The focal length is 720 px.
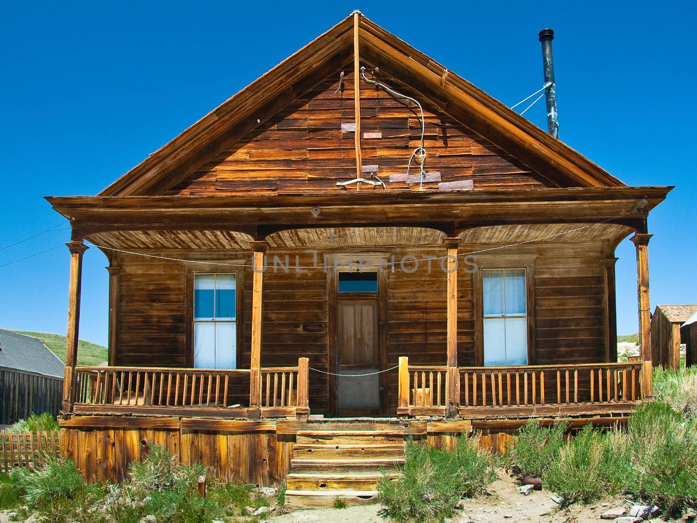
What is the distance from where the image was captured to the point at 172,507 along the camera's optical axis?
879 cm

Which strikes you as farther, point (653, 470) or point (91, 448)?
point (91, 448)

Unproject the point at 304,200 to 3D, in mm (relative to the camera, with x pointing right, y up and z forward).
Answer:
(-665, 925, 10938)

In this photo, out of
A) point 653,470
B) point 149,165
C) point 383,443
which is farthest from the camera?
point 149,165

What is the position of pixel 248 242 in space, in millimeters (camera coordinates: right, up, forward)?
(-1745, 340, 12593)

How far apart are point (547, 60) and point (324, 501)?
510 inches

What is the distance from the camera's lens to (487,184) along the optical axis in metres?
12.5

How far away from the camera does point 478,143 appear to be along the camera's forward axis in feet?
41.5

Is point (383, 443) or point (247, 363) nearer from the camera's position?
point (383, 443)

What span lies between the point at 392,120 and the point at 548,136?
2.74 metres

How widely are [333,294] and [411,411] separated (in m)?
3.27

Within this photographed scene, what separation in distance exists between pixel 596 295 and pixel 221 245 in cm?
681

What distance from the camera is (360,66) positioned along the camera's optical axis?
13084mm

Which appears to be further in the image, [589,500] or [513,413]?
[513,413]

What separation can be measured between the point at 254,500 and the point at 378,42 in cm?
799

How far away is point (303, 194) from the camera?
35.4 feet

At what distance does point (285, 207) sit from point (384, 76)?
3.65 m

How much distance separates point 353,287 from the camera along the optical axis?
1317 centimetres

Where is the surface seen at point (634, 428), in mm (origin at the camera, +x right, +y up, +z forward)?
(3832, -2234, 9503)

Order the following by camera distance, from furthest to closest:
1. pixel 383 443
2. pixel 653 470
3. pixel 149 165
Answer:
pixel 149 165 → pixel 383 443 → pixel 653 470

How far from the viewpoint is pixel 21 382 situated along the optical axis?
1028 inches

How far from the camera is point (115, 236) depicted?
477 inches

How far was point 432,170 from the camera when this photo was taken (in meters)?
12.6
